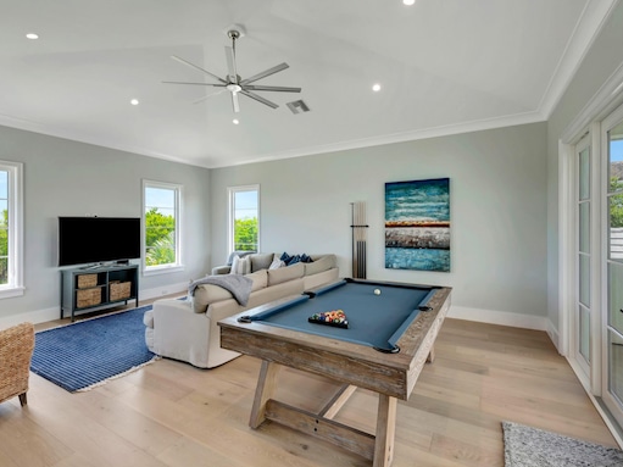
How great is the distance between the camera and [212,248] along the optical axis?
301 inches

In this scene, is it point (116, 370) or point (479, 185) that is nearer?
point (116, 370)

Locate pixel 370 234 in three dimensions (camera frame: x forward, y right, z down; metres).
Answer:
(5.72, 0.98, 0.01)

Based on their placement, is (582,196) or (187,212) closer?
(582,196)

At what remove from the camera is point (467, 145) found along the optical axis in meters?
5.02

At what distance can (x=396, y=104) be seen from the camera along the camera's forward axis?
451cm

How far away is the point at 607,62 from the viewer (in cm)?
235

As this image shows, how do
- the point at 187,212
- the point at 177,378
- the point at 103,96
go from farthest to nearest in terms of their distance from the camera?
the point at 187,212 > the point at 103,96 > the point at 177,378

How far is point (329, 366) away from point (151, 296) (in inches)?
220

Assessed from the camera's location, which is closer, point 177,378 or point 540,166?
point 177,378

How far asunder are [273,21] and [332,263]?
12.5 ft

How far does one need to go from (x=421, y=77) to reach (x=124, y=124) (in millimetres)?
4393

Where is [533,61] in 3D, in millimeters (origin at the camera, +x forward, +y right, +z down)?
(3380, 2189, -1713)

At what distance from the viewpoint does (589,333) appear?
305 cm

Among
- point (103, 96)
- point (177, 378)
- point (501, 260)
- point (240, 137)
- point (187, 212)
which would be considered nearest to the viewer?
point (177, 378)

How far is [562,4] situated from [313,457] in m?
3.67

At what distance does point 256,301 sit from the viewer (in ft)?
11.9

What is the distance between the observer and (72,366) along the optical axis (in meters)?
3.23

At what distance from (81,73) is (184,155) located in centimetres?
325

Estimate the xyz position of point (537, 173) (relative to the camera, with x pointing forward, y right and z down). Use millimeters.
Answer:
(4614, 3015, -811)

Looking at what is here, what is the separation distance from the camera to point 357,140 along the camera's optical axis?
576cm

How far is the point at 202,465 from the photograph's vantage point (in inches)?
77.5

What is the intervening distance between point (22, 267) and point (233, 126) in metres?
3.82
